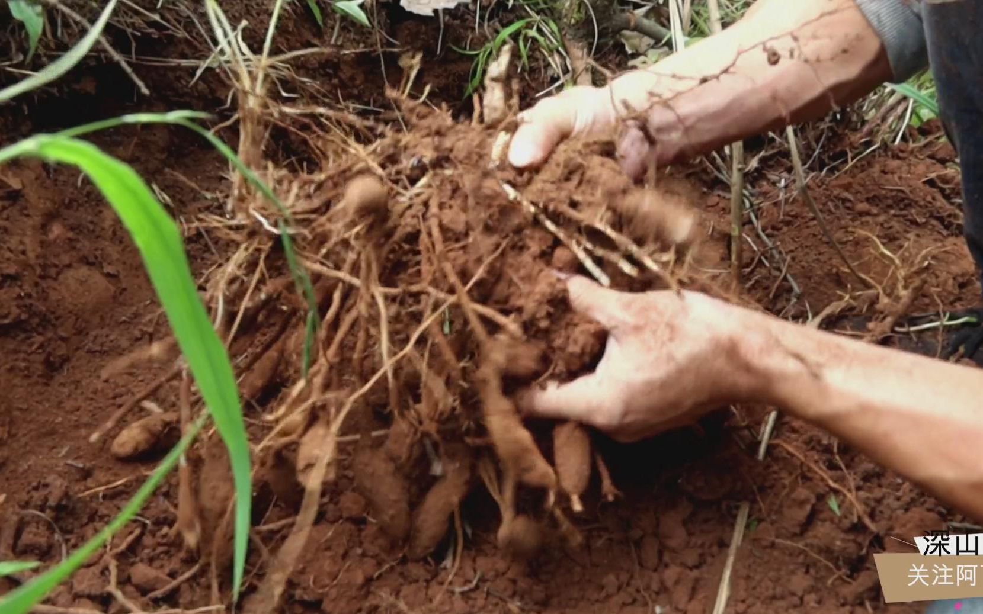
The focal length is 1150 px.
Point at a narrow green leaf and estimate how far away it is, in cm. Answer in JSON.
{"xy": [175, 304], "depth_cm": 56.5}
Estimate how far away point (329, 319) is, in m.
0.838
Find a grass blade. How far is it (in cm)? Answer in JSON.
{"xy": [253, 179], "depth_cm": 61.7}
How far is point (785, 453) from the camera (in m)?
0.932
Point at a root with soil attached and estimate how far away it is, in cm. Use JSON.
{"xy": [441, 332], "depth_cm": 82.3}
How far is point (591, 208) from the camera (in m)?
0.841
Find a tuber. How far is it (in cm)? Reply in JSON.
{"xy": [572, 460], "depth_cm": 82.1}
